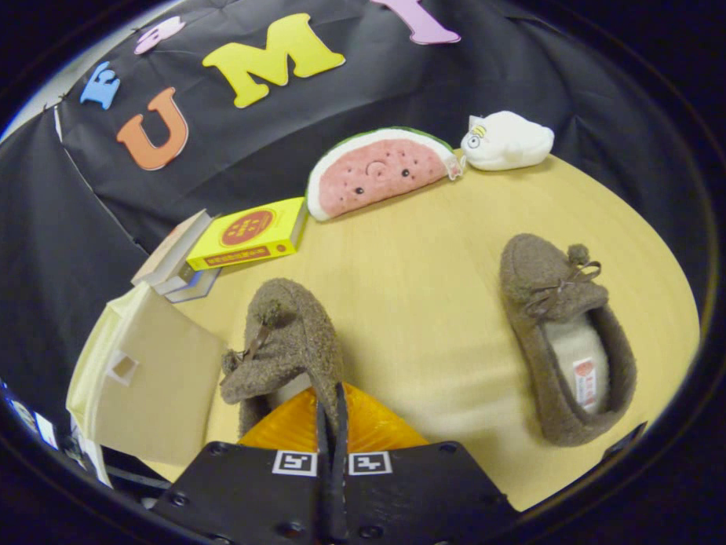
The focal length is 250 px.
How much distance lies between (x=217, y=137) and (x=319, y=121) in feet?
1.076

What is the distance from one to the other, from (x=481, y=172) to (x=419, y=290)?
359mm

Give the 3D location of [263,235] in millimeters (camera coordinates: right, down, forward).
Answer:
(-195, -85, 467)

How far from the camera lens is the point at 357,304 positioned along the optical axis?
1.075 ft

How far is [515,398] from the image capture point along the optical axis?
0.575 feet

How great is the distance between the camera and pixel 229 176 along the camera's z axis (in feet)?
2.241

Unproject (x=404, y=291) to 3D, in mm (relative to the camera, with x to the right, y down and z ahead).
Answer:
(53, 28, 318)

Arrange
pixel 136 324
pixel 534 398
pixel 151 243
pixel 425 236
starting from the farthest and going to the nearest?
pixel 151 243 → pixel 425 236 → pixel 136 324 → pixel 534 398

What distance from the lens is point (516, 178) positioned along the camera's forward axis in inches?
15.78

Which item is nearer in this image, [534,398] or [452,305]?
[534,398]

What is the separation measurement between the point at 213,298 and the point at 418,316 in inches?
15.95

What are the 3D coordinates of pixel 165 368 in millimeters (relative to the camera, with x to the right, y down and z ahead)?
(-242, 140, 220)

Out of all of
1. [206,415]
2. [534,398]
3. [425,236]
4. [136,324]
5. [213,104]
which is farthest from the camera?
[213,104]

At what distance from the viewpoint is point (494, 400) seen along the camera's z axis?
18.3 cm

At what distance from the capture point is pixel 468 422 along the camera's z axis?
0.578 ft

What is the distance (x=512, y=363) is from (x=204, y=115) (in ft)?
3.185

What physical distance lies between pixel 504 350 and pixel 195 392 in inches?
15.09

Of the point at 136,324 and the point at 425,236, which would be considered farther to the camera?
the point at 425,236

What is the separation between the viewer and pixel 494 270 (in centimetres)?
28.8

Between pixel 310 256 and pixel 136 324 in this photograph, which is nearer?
pixel 136 324

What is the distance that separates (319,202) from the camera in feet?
1.544

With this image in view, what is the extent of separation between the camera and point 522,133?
328mm

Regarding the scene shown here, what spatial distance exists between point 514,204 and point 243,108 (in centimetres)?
75.3
